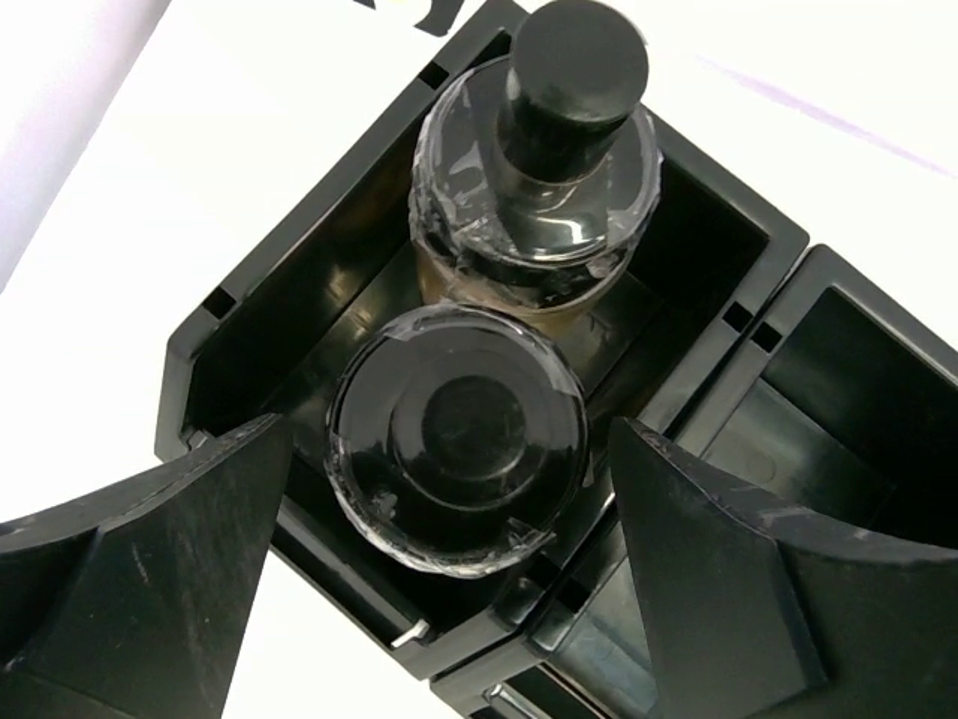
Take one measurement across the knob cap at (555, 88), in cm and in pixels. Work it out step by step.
Real size ≈ 2.3 cm
Edges: (507, 80), (638, 102)
Size in the image = sqrt((638 - 507)^2 + (102 - 80)^2) = 133 px
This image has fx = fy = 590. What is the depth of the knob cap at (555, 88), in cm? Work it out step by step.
Distance = focal length * real size / size in the image = 590 * 2.3 / 133 = 10.2 cm
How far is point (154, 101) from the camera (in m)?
0.25
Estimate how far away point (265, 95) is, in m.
0.25
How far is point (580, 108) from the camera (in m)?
0.10
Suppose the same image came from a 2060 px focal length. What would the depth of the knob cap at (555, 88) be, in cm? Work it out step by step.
Distance = focal length * real size / size in the image = 2060 * 2.3 / 133 = 35.6 cm
